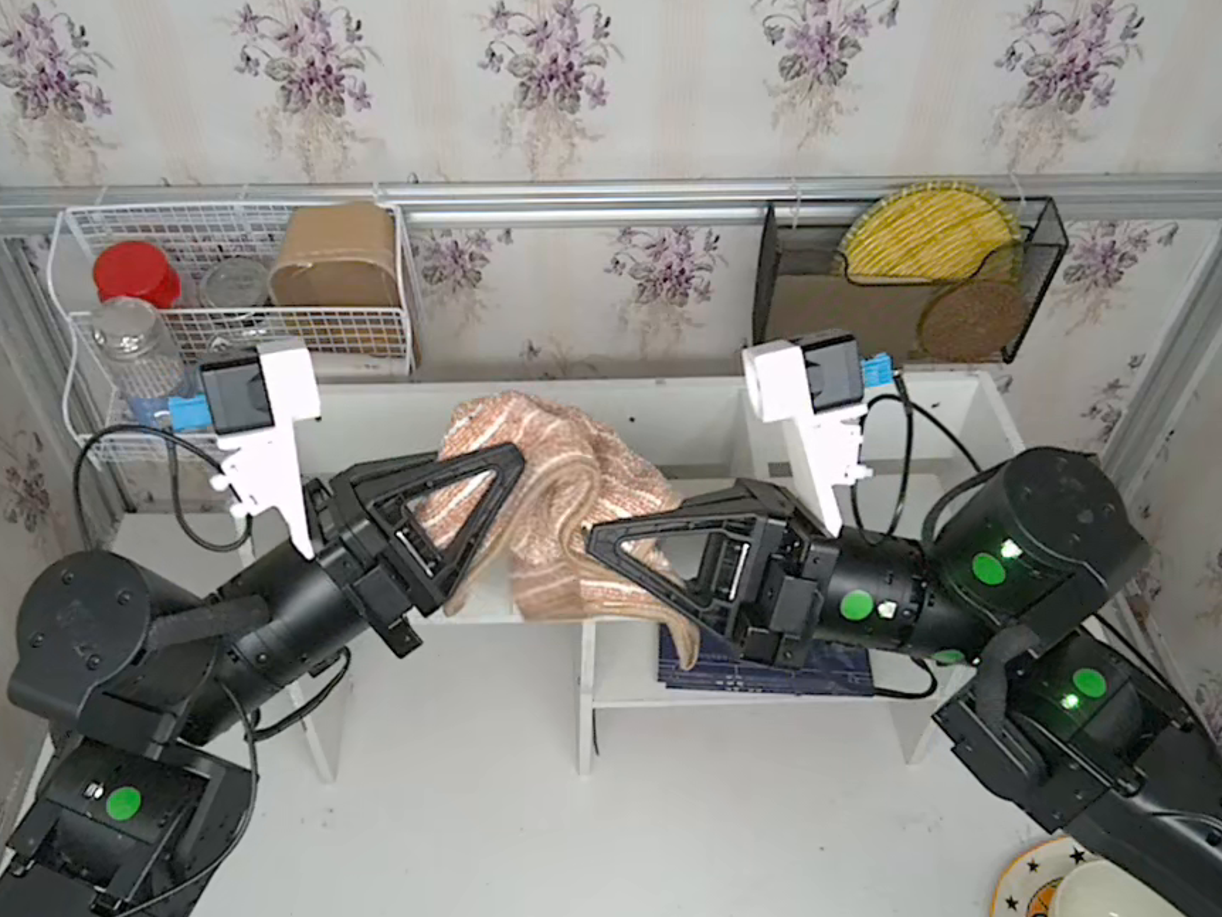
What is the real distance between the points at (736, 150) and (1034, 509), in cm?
66.7
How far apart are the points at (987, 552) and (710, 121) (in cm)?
66.2
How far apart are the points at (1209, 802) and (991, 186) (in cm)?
68.9
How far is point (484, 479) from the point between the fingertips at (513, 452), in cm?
2.1
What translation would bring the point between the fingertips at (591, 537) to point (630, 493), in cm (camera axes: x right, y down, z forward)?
1.8, -2.1, -0.1
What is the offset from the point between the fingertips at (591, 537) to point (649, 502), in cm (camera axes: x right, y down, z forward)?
2.7, -1.6, -0.3
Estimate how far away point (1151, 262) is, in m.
1.05
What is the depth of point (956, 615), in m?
0.49
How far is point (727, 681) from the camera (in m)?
0.90
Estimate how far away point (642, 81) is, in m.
0.92
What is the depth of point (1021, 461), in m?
0.43
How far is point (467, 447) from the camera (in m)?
0.49
